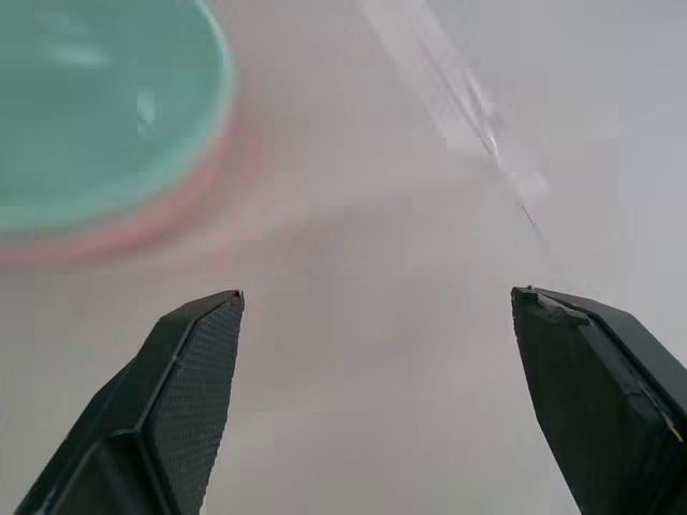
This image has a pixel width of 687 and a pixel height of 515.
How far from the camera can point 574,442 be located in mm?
74

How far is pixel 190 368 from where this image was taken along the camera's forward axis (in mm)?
70

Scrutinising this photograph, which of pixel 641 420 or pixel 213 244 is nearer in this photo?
pixel 641 420

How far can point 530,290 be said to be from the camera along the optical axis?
0.313 ft

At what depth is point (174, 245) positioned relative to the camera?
0.18 meters

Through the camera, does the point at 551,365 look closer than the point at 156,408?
No

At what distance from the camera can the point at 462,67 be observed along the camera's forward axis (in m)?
0.30

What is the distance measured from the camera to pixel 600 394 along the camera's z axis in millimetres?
67

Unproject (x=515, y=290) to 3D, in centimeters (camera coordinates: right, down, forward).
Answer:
(4.3, 0.8, 10.1)

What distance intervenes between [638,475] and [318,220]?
172 mm

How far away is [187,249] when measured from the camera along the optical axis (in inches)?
7.30

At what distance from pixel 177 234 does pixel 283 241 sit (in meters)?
0.05

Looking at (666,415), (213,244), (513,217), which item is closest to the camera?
(666,415)

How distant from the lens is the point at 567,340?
75 millimetres

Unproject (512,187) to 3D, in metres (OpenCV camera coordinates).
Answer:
(0.113, -0.045, 0.272)

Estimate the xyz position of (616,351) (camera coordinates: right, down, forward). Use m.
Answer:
(0.045, 0.015, 0.068)

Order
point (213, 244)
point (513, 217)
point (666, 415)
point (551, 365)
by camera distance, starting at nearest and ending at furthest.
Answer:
point (666, 415)
point (551, 365)
point (213, 244)
point (513, 217)

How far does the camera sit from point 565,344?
0.08 metres

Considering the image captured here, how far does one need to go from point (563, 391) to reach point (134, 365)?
7.5 cm

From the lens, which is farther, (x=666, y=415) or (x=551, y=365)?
(x=551, y=365)

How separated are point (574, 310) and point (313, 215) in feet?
0.50
